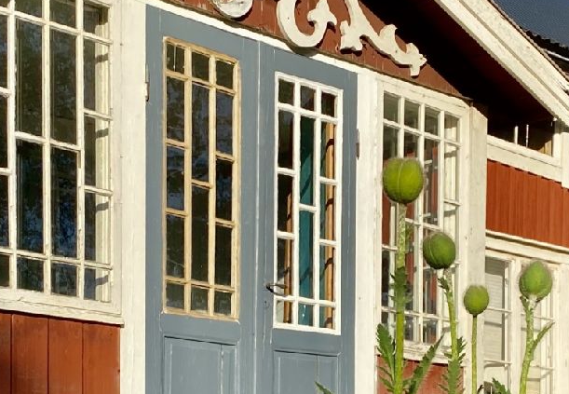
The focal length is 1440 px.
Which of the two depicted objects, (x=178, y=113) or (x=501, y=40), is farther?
(x=501, y=40)

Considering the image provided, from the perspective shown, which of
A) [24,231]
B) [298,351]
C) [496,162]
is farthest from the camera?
[496,162]

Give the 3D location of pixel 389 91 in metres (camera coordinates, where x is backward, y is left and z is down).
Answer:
(-8.21, -0.60, -0.60)

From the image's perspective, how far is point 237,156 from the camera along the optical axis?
286 inches

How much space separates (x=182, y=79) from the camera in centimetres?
705

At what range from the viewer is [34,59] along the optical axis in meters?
6.42

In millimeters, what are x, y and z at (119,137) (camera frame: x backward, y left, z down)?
(-6699, 761, -275)

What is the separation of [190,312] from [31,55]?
146 cm

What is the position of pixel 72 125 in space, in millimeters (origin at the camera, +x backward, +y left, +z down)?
(-6563, 959, -323)

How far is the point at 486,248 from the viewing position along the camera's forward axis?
375 inches

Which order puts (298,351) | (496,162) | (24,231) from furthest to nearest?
(496,162) > (298,351) > (24,231)

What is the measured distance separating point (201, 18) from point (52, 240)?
1.48 m

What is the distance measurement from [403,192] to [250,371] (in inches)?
212

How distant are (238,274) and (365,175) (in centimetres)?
117

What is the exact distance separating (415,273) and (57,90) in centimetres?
274

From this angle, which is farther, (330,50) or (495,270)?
(495,270)

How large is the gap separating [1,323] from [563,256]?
5.35 meters

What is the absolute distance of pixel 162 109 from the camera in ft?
22.7

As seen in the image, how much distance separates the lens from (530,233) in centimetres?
1006

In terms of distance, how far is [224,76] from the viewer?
7.30 m

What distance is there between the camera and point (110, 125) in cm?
669

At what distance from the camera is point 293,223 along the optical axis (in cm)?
764

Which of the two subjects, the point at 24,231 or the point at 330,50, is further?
the point at 330,50
